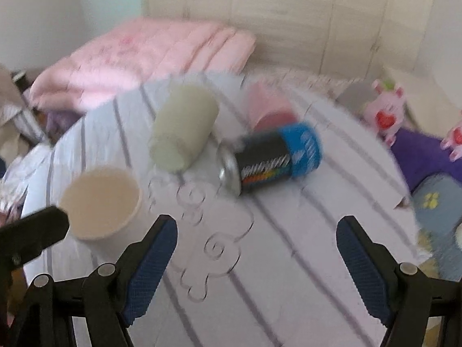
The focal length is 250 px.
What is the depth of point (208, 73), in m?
0.513
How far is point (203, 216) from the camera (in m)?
0.261
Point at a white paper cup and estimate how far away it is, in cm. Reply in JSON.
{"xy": [101, 202], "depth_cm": 16.0}
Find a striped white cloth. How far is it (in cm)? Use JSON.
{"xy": [256, 313], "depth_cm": 18.7}
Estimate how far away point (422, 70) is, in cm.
151.9
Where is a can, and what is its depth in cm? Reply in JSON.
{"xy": [256, 160], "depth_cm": 25.9}
